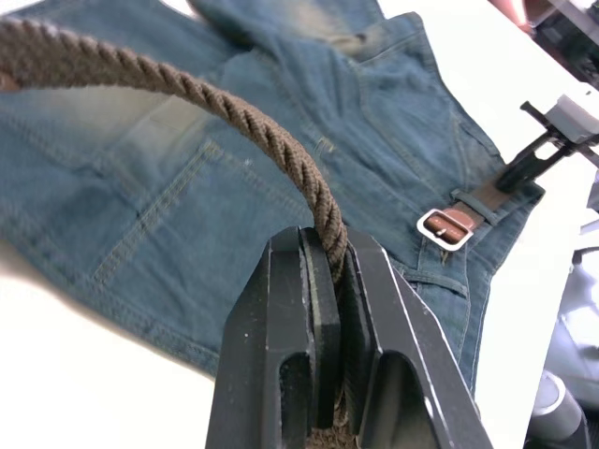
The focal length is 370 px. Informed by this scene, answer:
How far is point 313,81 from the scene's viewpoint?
0.421 meters

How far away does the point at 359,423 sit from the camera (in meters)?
0.062

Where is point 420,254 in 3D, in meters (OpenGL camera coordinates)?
(0.114, -0.029, -0.344)

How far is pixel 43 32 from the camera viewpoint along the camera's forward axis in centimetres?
7.7

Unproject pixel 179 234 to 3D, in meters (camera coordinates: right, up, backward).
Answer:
(-0.093, -0.008, -0.286)

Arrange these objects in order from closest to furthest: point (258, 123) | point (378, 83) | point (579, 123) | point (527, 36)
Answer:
point (258, 123) → point (579, 123) → point (378, 83) → point (527, 36)

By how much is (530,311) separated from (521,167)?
15.1 cm

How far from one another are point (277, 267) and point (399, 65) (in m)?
0.513

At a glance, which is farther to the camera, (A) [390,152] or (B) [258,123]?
(A) [390,152]

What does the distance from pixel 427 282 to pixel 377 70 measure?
0.295 metres

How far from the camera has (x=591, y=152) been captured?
1.176 feet

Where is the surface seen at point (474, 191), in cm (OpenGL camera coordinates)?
(19.9, 3.7, -41.4)

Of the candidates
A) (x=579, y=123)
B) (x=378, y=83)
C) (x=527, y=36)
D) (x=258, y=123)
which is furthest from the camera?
(x=527, y=36)

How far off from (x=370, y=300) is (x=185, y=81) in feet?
0.184

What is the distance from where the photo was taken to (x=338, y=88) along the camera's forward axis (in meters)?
0.439

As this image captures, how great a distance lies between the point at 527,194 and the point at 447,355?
17.72 inches

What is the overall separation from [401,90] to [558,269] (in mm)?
285

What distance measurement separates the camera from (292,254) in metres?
0.072

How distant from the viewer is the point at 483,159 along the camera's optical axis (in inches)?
18.05

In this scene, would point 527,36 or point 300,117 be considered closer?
point 300,117

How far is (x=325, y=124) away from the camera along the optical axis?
0.406 m

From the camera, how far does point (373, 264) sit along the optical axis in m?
0.071
